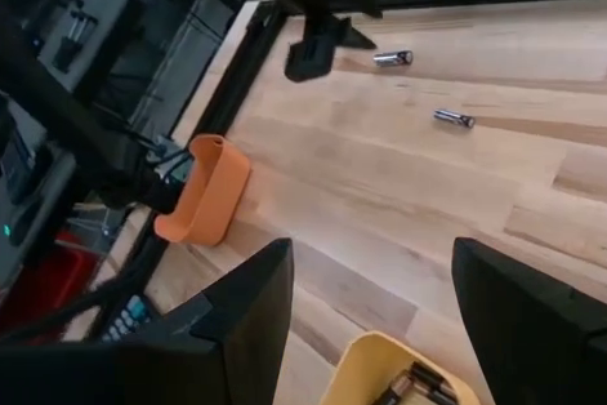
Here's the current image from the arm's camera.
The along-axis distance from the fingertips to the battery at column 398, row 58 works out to 41.8 centimeters.
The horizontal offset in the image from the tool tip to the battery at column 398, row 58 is 5.9 centimeters right.
